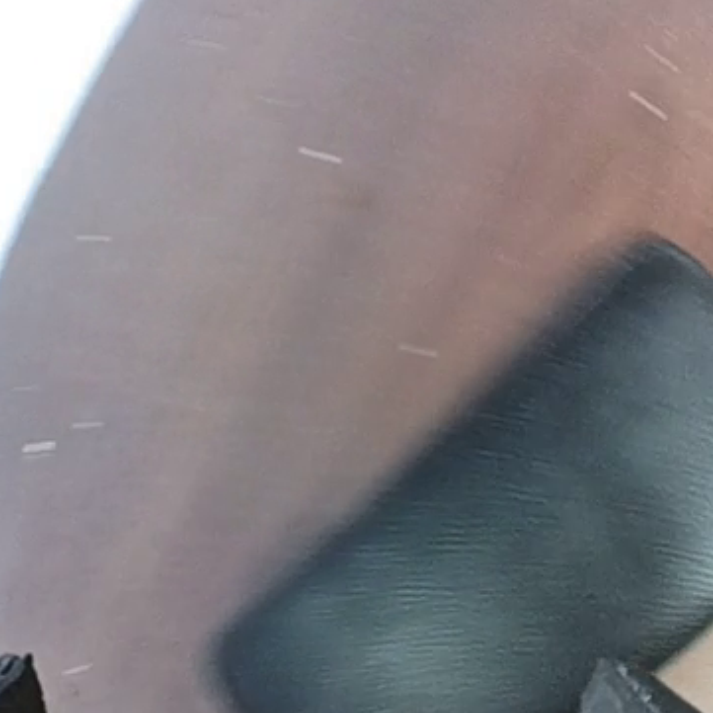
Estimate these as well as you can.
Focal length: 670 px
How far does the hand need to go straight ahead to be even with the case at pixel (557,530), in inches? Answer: 3.4 inches
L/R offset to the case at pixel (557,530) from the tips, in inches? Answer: 2.9 inches right
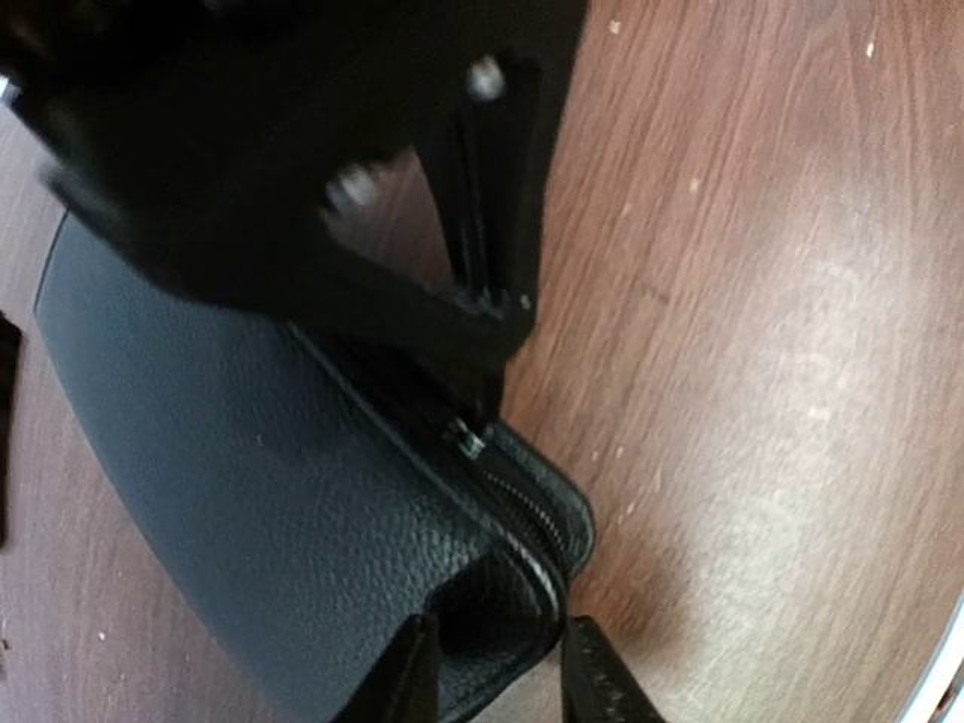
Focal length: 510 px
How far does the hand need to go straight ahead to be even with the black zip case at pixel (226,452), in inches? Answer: 1.4 inches
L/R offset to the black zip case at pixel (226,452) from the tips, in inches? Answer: 2.8 inches left
